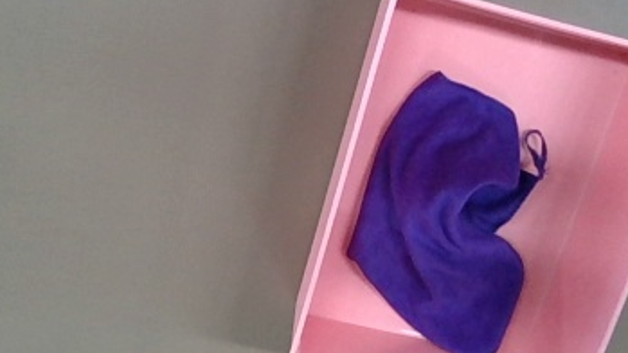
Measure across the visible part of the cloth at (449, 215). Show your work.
Real span ~ 21.9 cm
Opposite edges: (416, 330), (485, 95)
Span in the image = sqrt((485 - 416)**2 + (330 - 95)**2) = 245 px
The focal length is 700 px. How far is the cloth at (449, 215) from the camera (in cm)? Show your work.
Distance from the camera = focal length * real span / span in the image = 700 * 21.9 / 245 = 62.6 cm
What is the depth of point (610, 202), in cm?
57.5
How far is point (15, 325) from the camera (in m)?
0.64
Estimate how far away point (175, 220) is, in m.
0.61
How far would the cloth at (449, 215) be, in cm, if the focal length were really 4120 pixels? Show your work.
Distance from the camera = focal length * real span / span in the image = 4120 * 21.9 / 245 = 368.3 cm
